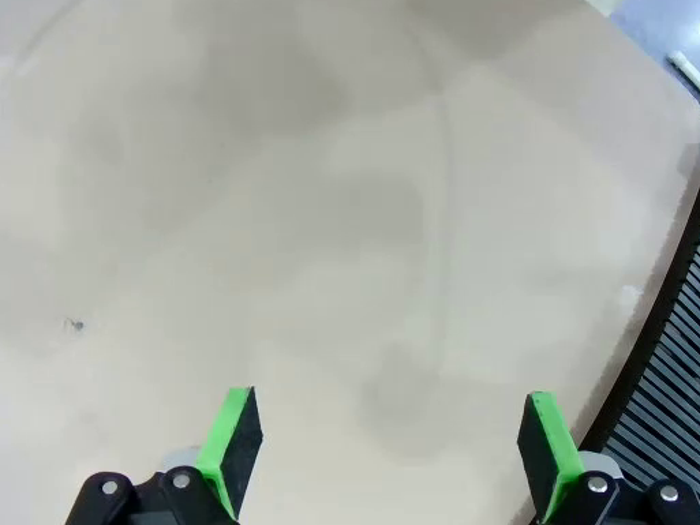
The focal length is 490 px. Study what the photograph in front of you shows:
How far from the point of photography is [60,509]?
231mm

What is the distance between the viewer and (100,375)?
24.7 centimetres

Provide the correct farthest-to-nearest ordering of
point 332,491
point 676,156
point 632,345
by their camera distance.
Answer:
point 676,156, point 632,345, point 332,491

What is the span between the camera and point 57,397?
0.793ft

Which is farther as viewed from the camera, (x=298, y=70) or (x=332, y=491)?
(x=298, y=70)

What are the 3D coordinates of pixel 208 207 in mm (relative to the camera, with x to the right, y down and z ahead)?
(-80, -31, 267)

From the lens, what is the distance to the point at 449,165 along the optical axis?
285 mm

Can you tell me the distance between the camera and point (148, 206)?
0.865ft

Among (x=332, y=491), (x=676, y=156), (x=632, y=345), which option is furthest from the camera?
(x=676, y=156)

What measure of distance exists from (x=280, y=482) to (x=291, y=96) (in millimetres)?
223

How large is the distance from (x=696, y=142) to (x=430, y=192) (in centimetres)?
23.6

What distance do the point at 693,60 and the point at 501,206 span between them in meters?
1.79

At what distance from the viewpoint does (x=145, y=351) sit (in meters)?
0.25

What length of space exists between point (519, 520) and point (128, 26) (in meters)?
0.40

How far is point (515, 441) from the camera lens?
0.26m

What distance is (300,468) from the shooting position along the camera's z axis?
250 mm

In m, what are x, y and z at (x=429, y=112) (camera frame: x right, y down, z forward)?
(0.048, -0.093, 0.290)

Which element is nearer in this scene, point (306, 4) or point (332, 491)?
point (332, 491)

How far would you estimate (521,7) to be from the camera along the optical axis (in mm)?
313

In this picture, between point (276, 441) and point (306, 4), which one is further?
point (306, 4)

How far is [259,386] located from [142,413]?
69mm

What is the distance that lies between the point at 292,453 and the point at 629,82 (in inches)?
13.75

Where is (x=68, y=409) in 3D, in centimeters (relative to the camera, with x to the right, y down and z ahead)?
(-16.3, 8.4, 24.1)
